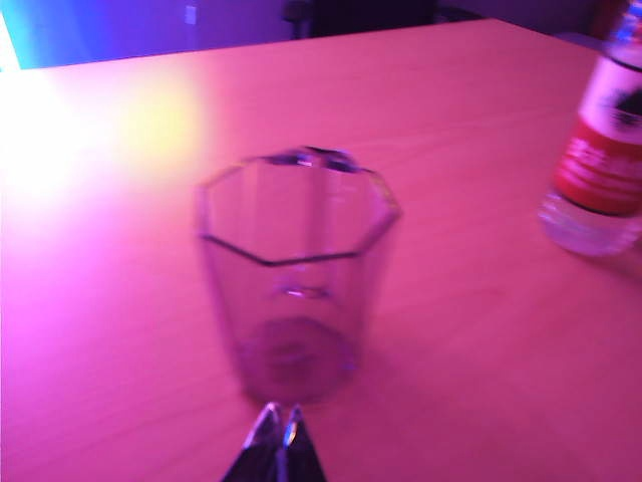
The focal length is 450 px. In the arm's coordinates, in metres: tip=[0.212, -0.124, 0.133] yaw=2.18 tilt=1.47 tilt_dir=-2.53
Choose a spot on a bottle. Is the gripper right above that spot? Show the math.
Bottle: pixel (602, 162)
Going straight down, the gripper lands: below the picture
Offset right in the picture ≈ 0.176 m
Offset up in the picture ≈ 0.209 m
Picture right, in the arm's axes = (cos(yaw), sin(yaw)) = (cos(2.18), sin(2.18)) = (-0.572, 0.820)
Picture up, in the arm's axes = (-sin(yaw), cos(yaw)) = (-0.820, -0.572)
Move = offset right × picture right + offset up × picture up = 0.176 × (-0.572, 0.820) + 0.209 × (-0.820, -0.572) = (-0.272, 0.025) m
New position = tip + move = (0.212, -0.124) + (-0.272, 0.025) = (-0.060, -0.099) m
Distance to move = √((-0.272)² + 0.025²) = 0.273 m
Lined up (within 0.02 m)? 0.273 ≥ 0.02, so no
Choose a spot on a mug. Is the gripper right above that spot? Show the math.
Mug: pixel (296, 282)
Going straight down, the gripper lands: below the picture
Offset right in the picture ≈ -0.004 m
Offset up in the picture ≈ 0.065 m
Picture right, in the arm's axes = (cos(yaw), sin(yaw)) = (cos(2.18), sin(2.18)) = (-0.572, 0.820)
Picture up, in the arm's axes = (-sin(yaw), cos(yaw)) = (-0.820, -0.572)
Move = offset right × picture right + offset up × picture up = -0.004 × (-0.572, 0.820) + 0.065 × (-0.820, -0.572) = (-0.051, -0.040) m
New position = tip + move = (0.212, -0.124) + (-0.051, -0.040) = (0.161, -0.164) m
Distance to move = √((-0.051)² + (-0.040)²) = 0.065 m
Lined up (within 0.02 m)? 0.065 ≥ 0.02, so no
